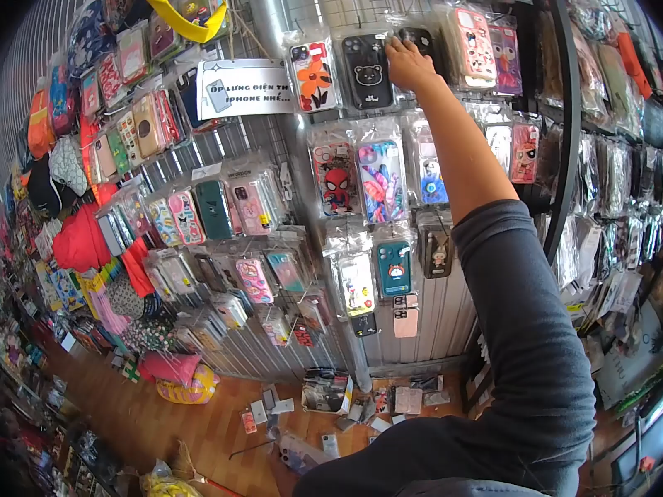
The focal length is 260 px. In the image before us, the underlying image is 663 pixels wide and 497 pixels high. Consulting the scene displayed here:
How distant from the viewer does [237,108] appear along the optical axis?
0.46 metres

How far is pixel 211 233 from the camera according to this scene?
2.145 feet

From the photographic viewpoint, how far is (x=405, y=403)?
3.976ft

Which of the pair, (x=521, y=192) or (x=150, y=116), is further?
(x=521, y=192)

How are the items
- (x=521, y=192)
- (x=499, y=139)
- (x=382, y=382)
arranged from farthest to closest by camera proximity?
1. (x=382, y=382)
2. (x=499, y=139)
3. (x=521, y=192)

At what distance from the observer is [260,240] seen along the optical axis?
727 mm

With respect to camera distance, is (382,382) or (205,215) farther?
(382,382)

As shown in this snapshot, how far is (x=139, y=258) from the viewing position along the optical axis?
812 millimetres

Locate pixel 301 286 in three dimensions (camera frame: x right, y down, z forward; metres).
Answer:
(-0.088, 0.112, 0.751)

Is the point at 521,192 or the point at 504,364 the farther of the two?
the point at 521,192

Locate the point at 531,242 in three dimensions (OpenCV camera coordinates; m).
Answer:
(0.185, -0.007, 0.183)

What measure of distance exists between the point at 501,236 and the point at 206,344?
129.9 cm

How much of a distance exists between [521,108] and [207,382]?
2.18 m

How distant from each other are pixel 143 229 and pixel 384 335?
3.640ft

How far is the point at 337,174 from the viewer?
0.52 meters

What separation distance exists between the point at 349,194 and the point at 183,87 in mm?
479

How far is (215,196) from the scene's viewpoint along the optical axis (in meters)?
0.60

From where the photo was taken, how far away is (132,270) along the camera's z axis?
0.83 m

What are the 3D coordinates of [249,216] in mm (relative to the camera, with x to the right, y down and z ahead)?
(-206, -80, 612)

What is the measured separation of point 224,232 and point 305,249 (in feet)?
0.81

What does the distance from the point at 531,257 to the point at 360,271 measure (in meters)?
0.44

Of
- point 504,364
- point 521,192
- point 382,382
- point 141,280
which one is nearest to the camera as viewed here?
point 504,364

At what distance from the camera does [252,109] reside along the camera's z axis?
0.48m
